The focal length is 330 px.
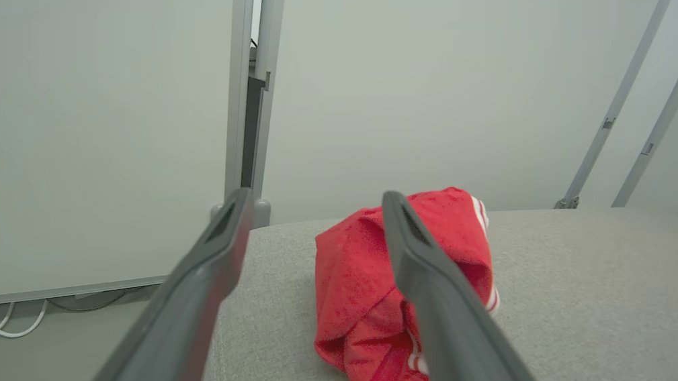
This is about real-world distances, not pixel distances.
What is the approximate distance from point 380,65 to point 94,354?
2.467ft

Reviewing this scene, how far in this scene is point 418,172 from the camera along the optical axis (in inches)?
32.22

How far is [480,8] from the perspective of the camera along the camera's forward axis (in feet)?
2.185

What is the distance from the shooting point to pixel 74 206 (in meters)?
0.515

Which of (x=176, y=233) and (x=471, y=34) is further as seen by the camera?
(x=471, y=34)

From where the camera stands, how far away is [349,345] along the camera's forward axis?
0.204 metres

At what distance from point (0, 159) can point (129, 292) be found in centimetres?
37.1

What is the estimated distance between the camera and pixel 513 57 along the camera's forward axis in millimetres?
763

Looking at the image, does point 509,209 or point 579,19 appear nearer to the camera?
point 579,19

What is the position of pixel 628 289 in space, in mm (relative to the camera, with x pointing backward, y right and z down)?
(-379, 328, 112)

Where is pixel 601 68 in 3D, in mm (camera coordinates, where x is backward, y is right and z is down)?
(-910, 721, -338)

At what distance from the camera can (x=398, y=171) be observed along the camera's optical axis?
0.789 metres

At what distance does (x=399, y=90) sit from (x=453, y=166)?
282 mm

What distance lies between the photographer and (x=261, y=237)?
15.29 inches

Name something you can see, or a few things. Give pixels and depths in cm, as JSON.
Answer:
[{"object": "seat", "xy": [600, 292], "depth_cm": 36.1}]

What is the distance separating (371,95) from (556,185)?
79.9cm

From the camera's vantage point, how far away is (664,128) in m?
0.948

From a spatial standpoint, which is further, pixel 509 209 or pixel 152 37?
pixel 509 209
